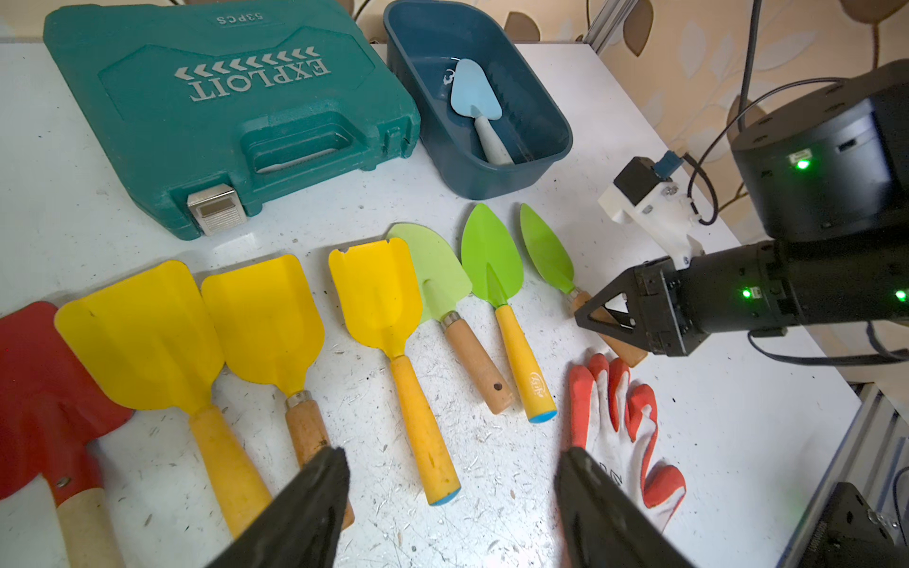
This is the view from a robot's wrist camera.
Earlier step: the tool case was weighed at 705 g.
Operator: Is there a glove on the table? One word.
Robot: Yes
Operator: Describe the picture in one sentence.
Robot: A black robot arm reaches over a white table holding a row of colourful hand trowels and shovels, a red and white glove, a green tool case and a dark bin with a pale blue trowel inside.
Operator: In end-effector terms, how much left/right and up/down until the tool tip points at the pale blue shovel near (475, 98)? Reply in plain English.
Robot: Just 30 mm right and 104 mm up.
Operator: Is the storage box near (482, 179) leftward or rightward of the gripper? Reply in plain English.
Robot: I'm going with right.
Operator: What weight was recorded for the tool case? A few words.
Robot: 705 g
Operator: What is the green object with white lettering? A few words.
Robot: A plastic tool case
